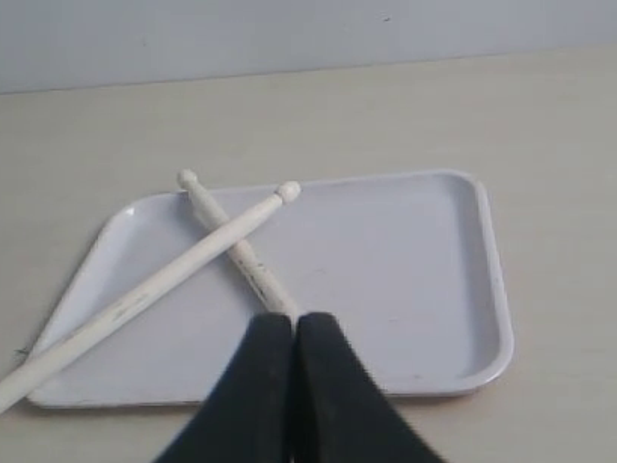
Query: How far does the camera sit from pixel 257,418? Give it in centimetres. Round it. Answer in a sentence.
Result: It's about 9 cm away.
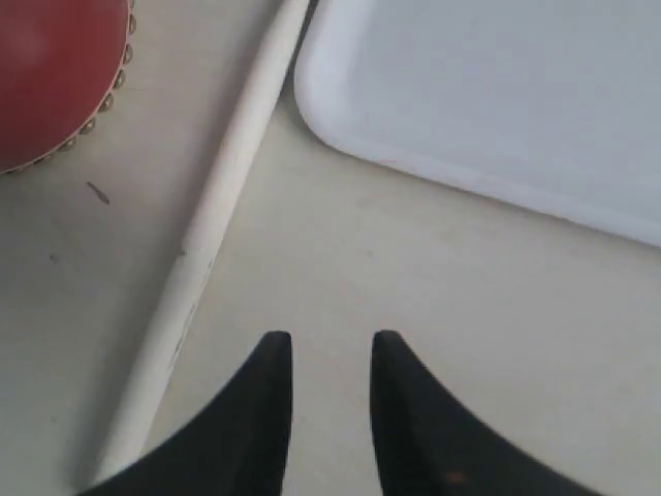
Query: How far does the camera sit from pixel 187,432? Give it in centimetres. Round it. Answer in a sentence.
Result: It's about 8 cm away.
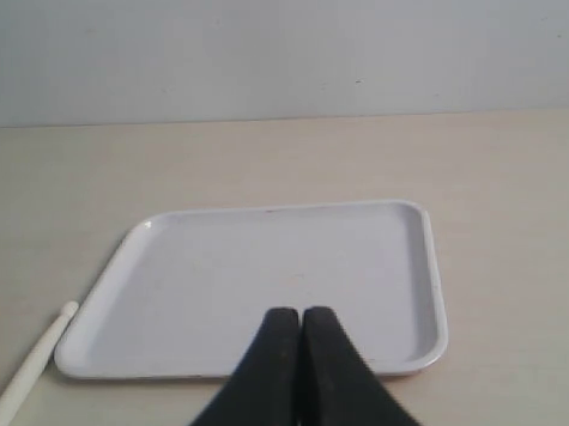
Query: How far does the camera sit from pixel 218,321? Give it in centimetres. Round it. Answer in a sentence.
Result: It's about 42 cm away.
